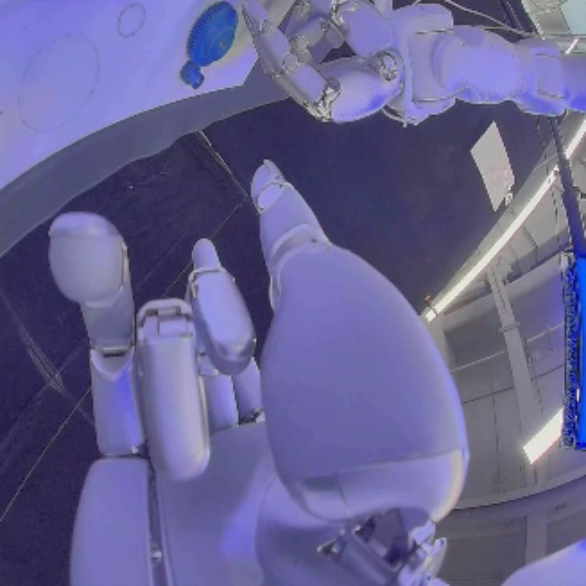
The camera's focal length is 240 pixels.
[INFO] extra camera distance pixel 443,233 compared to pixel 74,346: 48.4 centimeters
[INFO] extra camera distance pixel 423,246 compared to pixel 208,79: 76.5 centimeters
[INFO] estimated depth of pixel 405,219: 99.3 centimeters
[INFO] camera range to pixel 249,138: 90.2 centimeters
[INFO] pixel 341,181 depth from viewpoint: 95.8 centimeters
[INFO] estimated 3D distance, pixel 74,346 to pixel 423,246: 135.5 centimeters
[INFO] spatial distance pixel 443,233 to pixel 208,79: 110.4 centimeters
